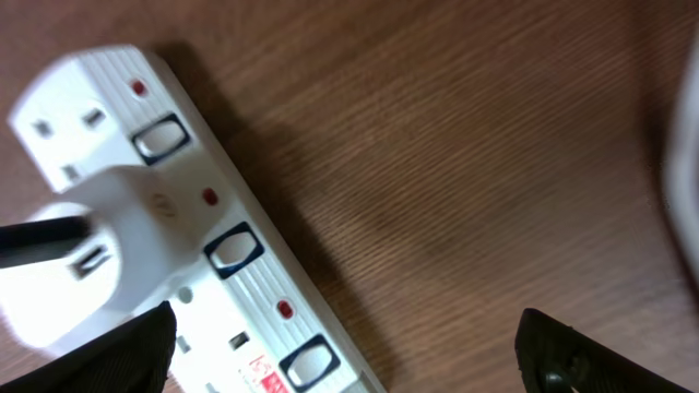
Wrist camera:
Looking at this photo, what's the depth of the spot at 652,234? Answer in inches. about 5.4 inches
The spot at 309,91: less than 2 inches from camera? no
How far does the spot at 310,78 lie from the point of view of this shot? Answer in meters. about 0.153 meters
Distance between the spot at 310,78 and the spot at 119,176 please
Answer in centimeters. about 8.3 centimeters
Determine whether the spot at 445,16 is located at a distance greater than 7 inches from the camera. no
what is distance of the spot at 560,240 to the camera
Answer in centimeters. about 14.2 centimeters
